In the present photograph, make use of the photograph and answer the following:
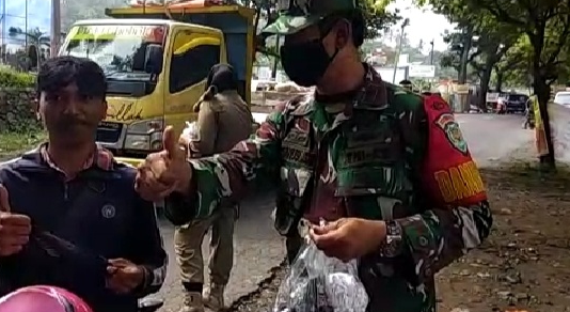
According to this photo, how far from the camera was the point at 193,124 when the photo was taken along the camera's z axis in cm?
587

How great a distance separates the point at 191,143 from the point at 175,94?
313 cm

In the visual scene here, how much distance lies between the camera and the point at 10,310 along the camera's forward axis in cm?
135

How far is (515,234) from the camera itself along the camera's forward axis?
8.46 meters

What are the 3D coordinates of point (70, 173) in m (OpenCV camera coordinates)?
(-0.57, 0.05, 2.09)

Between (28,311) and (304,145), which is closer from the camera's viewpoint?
(28,311)

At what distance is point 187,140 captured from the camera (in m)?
5.44

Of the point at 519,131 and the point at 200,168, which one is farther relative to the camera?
the point at 519,131

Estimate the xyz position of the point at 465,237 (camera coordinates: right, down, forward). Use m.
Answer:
(0.42, 0.19, 1.86)

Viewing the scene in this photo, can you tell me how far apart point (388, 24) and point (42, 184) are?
19.9 m

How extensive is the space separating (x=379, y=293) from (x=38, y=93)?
1.08 m

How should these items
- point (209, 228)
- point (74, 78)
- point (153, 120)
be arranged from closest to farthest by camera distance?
point (74, 78), point (209, 228), point (153, 120)

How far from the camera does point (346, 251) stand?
5.26 feet

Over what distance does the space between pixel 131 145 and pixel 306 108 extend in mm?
6237

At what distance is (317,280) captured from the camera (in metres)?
1.78

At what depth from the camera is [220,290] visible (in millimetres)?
5331

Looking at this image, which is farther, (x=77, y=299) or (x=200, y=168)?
(x=200, y=168)

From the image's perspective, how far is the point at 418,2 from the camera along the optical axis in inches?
581

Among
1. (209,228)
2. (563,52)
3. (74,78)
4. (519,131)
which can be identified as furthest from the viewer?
(519,131)

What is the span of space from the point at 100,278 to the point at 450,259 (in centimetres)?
85

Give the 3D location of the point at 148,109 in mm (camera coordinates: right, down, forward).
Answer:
(-1408, -480, 8199)

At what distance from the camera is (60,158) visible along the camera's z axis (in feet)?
6.91

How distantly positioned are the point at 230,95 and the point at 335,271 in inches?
163
